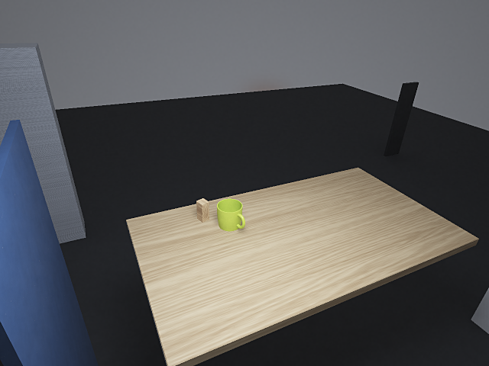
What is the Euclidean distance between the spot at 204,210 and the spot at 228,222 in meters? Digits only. 0.094
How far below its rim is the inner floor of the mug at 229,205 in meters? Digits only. 0.068
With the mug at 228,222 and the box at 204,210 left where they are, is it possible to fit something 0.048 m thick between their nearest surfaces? Nope.
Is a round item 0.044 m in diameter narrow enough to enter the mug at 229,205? Yep.
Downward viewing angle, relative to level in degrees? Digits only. 29
